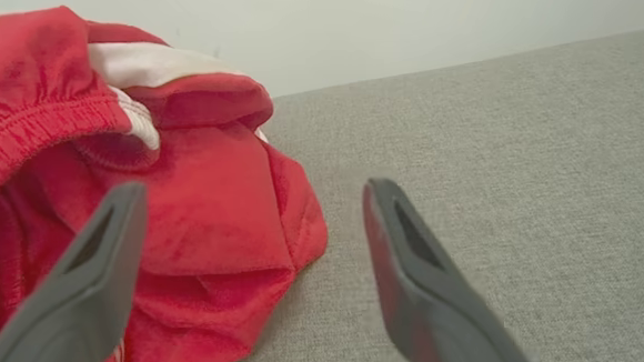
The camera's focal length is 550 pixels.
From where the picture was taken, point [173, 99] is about 220 millimeters away.
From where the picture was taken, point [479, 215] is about 261 millimeters away.
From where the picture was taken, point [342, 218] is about 276 millimeters away.
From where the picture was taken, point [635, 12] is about 564 millimeters away.
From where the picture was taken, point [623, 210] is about 251 millimeters away.
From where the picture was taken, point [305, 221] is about 249 millimeters away.
